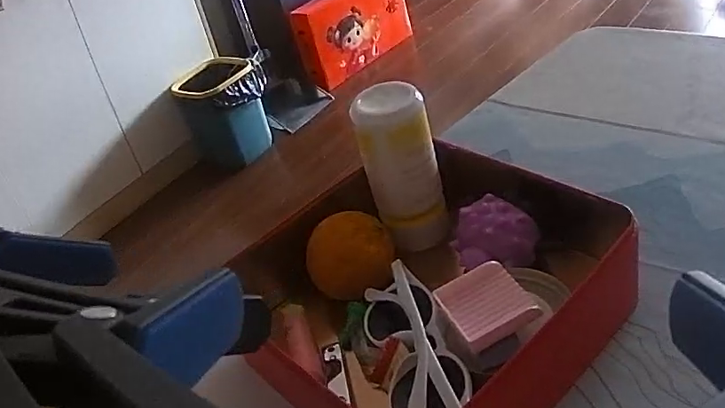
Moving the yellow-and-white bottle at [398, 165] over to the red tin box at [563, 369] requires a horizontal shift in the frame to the right.
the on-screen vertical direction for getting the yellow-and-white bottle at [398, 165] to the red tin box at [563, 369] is down
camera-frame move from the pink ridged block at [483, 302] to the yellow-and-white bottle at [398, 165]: 4.8 centimetres left, 6.5 centimetres up and 7.2 centimetres forward
